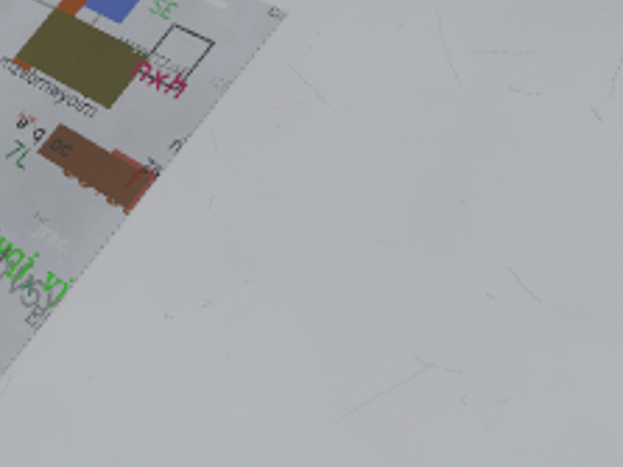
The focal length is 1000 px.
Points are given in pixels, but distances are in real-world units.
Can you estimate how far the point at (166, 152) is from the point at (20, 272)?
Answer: 48 millimeters.
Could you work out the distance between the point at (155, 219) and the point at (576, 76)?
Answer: 101 millimeters.
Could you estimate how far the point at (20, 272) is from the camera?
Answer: 245 millimeters.
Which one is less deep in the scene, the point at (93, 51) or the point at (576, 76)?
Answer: The point at (576, 76).
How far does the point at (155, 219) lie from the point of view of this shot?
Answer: 243 millimeters.
